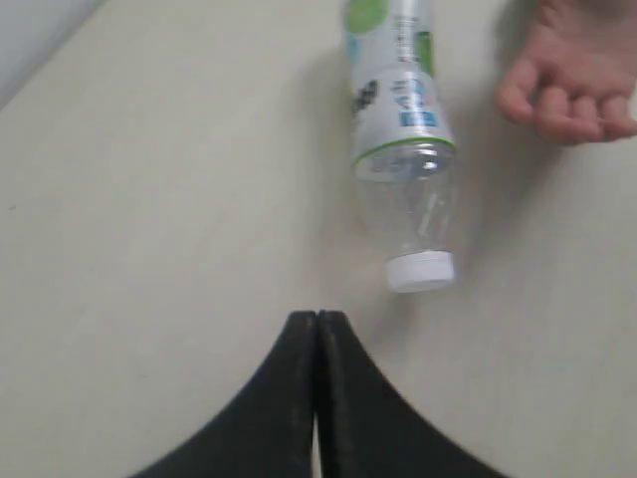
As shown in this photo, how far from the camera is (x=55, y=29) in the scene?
0.409m

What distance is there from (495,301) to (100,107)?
343 millimetres

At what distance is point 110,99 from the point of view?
0.409m

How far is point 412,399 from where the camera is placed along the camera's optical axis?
0.324 m

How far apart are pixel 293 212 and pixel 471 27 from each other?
223mm

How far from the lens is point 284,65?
1.364 feet

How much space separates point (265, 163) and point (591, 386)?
27.5cm

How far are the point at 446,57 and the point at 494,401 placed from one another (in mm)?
269

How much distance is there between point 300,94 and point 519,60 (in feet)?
0.547

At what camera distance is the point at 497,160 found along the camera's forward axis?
1.243 ft

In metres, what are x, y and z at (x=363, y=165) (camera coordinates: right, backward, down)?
(0.032, -0.328, -0.034)

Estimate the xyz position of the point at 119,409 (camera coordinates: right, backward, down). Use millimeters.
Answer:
(-130, -328, 128)

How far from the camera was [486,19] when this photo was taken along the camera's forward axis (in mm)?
423

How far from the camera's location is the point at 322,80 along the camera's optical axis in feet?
1.343

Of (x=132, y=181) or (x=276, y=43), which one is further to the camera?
(x=276, y=43)

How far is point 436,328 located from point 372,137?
138 millimetres

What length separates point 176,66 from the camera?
0.418 m

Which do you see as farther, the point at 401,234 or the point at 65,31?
the point at 65,31

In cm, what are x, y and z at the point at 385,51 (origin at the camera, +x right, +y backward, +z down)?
(4.8, -34.0, -11.4)

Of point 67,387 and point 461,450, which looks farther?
point 67,387

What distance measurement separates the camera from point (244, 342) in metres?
0.342

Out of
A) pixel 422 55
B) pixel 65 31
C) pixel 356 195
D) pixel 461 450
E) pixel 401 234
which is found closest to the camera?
pixel 461 450

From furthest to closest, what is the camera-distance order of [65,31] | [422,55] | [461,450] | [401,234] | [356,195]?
[65,31] > [356,195] > [422,55] > [401,234] > [461,450]
